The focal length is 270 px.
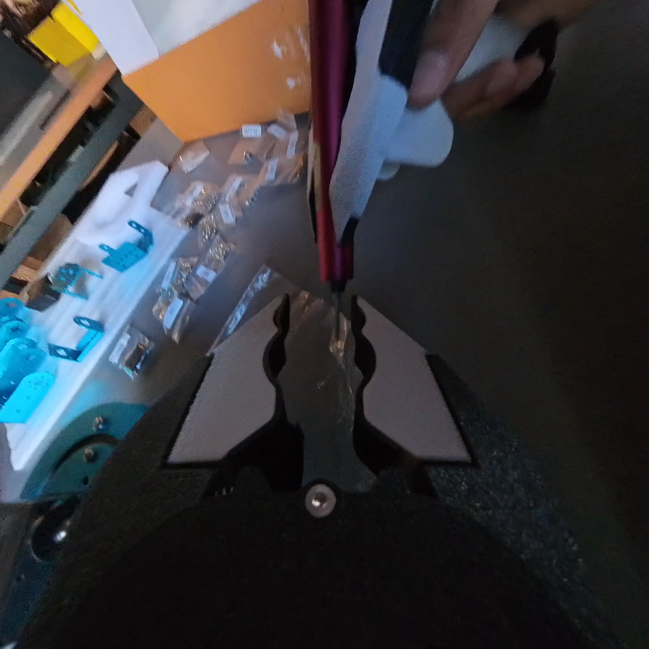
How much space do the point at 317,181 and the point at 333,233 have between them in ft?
0.09

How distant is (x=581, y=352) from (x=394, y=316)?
9.0cm

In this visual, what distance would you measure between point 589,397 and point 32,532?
225 mm

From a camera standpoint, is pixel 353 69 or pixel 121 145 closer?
pixel 353 69

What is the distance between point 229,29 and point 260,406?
0.33 m

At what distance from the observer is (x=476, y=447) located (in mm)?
65

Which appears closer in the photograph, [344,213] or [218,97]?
[344,213]

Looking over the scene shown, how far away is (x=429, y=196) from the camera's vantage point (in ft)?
0.63

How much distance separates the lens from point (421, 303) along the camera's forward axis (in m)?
0.17

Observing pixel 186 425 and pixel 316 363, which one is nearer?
pixel 186 425

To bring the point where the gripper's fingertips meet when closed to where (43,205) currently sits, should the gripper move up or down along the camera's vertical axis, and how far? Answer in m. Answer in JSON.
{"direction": "up", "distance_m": 0.372}

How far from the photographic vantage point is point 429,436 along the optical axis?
6.8cm

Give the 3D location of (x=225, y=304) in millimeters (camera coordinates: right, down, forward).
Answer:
(-87, -18, 240)

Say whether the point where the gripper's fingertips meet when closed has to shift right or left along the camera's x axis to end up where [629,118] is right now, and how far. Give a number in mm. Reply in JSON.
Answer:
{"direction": "right", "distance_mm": 172}

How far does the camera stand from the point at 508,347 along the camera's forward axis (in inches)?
5.55

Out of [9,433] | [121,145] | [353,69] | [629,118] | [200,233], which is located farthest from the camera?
[121,145]

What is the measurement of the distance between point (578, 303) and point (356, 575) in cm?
16.0

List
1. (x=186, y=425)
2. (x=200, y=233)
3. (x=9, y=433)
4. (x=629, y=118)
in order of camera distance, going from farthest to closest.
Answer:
(x=9, y=433)
(x=200, y=233)
(x=629, y=118)
(x=186, y=425)

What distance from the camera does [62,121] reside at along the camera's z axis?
789mm

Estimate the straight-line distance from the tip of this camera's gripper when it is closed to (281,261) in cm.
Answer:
9.4

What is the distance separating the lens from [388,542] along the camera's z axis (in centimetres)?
4.6

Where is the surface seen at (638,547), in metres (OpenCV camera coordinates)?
(0.118, 0.084, 0.102)

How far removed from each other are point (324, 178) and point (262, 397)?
108 mm

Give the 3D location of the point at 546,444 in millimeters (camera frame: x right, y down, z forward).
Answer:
(100, 54, 123)

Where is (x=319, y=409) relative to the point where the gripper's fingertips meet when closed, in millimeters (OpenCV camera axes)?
(-3, 68, 18)

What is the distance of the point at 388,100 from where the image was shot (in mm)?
107

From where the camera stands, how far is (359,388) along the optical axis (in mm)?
162
